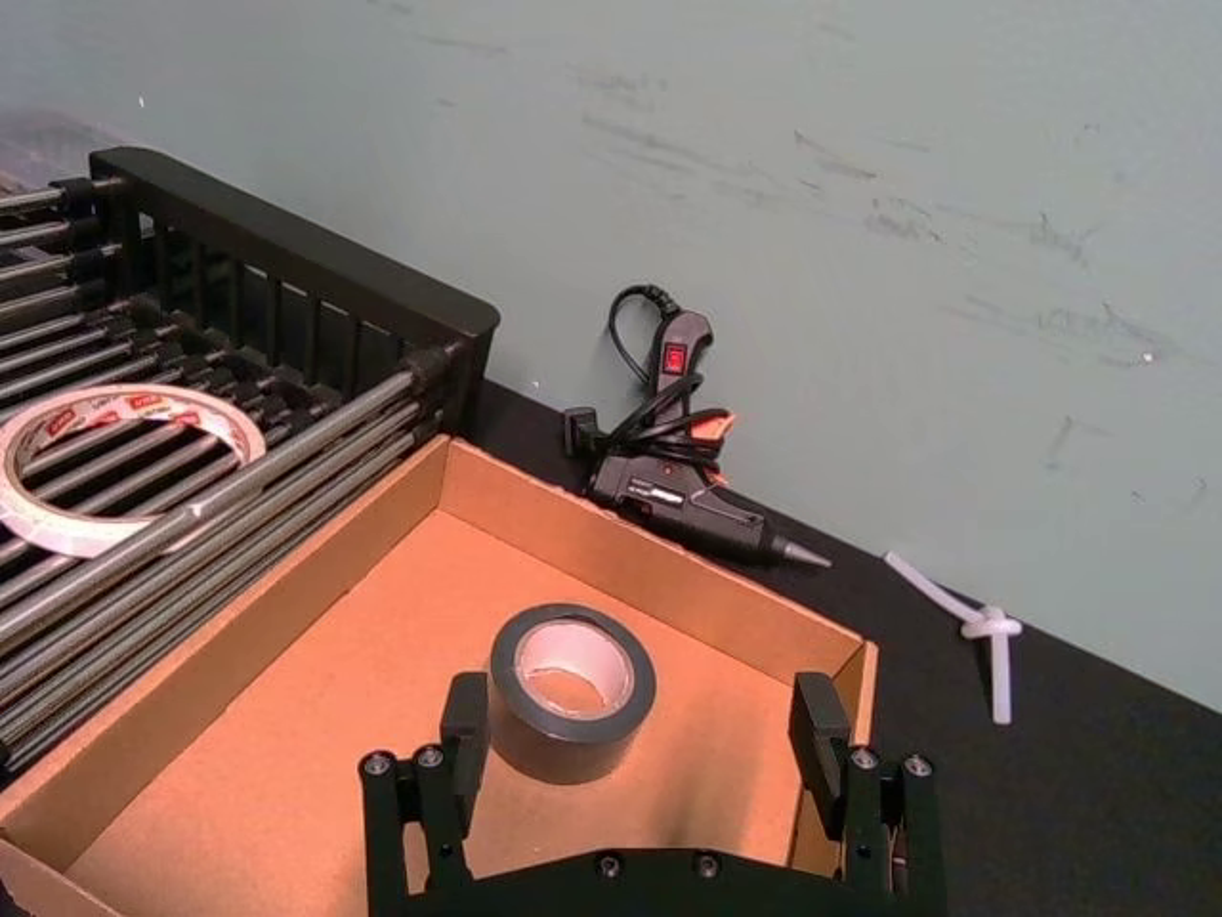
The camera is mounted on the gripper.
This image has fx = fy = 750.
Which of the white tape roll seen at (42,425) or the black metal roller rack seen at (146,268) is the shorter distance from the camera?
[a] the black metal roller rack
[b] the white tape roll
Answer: b
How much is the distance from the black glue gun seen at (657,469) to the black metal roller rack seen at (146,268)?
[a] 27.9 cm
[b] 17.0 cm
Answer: a
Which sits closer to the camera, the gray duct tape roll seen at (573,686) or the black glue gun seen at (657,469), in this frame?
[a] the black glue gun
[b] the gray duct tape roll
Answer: b
